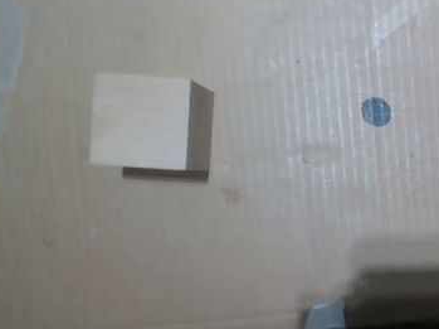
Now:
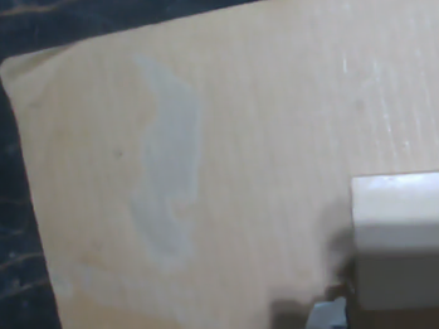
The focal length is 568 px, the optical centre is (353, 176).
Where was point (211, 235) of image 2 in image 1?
[22, 117]
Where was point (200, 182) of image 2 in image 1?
[18, 77]
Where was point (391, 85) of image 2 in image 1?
[168, 25]
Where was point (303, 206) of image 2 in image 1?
[92, 104]
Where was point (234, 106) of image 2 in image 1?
[51, 25]
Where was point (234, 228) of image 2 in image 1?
[39, 114]
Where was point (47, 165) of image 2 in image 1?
out of view
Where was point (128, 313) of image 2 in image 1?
out of view
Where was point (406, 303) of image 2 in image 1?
[123, 162]
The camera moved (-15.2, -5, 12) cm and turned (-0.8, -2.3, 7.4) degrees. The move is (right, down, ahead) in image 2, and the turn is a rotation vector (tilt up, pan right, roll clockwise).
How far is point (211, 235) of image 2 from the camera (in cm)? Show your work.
In image 1: (22, 117)
Lens distortion: small
With the camera's turn undone = (22, 117) rotated by (0.8, 2.3, -7.4) degrees = (46, 151)
Parallax in x = 46 - 211 = -165 px
Pixels from centre = 46 - 353 = -307 px
Depth = (focal length * move right - pixels from centre * move ahead) / parallax = (568 * (-15.2) - (-307) * 12) / (-165) = (-8633.6 - (-3684)) / (-165) = -4949.6 / (-165) = 30.0 cm
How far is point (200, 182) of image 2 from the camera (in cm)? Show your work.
In image 1: (18, 77)
Lens distortion: small
With the camera's turn undone = (18, 77) rotated by (0.8, 2.3, -7.4) degrees = (37, 113)
Parallax in x = 37 - 200 = -163 px
Pixels from centre = 37 - 353 = -316 px
Depth = (focal length * move right - pixels from centre * move ahead) / parallax = (568 * (-15.2) - (-316) * 12) / (-163) = (-8633.6 - (-3792)) / (-163) = -4841.6 / (-163) = 29.7 cm
